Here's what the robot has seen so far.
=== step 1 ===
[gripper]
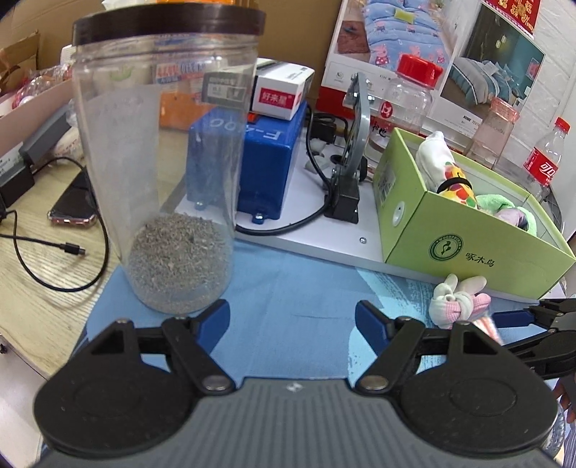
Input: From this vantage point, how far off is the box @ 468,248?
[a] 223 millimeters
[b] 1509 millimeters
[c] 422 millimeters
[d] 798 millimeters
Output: [a]
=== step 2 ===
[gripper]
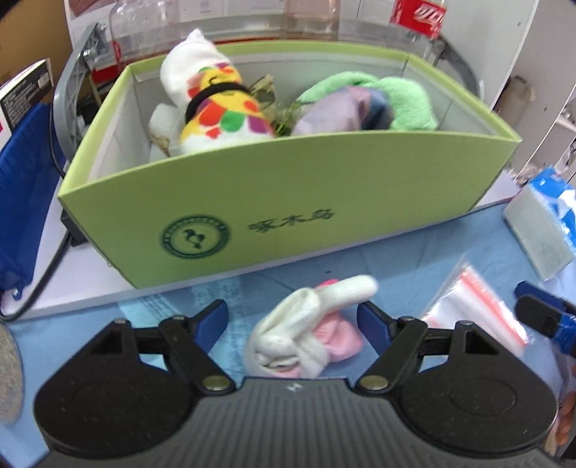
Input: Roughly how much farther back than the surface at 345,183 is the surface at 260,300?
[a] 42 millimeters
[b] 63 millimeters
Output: [a]
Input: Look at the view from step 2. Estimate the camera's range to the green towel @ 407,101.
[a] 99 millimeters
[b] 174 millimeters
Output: [b]
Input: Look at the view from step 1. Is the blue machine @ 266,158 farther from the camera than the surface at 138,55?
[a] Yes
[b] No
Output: [a]
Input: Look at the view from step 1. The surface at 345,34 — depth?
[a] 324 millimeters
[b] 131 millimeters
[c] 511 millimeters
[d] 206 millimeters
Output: [a]
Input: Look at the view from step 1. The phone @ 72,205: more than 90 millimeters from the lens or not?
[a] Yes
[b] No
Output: [a]
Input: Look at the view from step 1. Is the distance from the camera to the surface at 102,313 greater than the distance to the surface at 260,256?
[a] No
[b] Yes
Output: [a]
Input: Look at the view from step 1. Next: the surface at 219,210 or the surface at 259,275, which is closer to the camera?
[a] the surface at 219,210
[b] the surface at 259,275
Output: [a]
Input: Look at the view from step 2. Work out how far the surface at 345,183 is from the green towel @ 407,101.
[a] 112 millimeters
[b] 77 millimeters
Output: [a]
